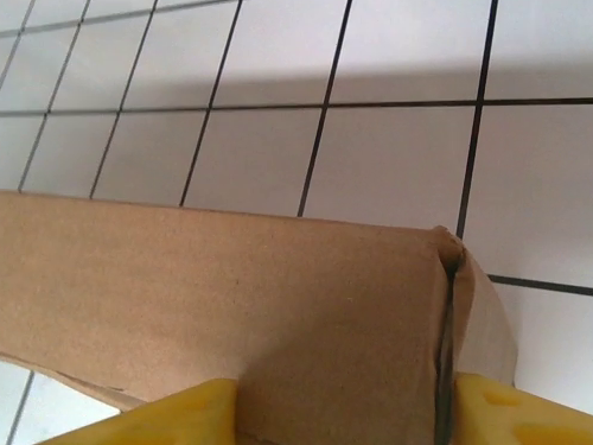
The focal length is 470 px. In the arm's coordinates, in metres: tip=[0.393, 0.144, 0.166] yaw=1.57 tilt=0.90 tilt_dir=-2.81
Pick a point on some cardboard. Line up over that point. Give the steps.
Cardboard: at (342, 324)
Spot straight below the gripper: (343, 404)
Error right in the picture ≈ 0.004 m
Error up in the picture ≈ 0.014 m
Picture right, in the arm's axes = (cos(yaw), sin(yaw)) = (cos(1.57), sin(1.57)) = (0.001, 1.000)
Picture up, in the arm's axes = (-sin(yaw), cos(yaw)) = (-1.000, 0.001)
Move = error right · picture right + error up · picture up = 0.004 · (0.001, 1.000) + 0.014 · (-1.000, 0.001) = (-0.014, 0.004) m
Goal = tip + move = (0.393, 0.144) + (-0.014, 0.004) = (0.379, 0.148) m
Length of the move = √((-0.014)² + 0.004²) = 0.015 m
Lined up to begin with (within 0.02 m)? 0.015 < 0.02, so yes
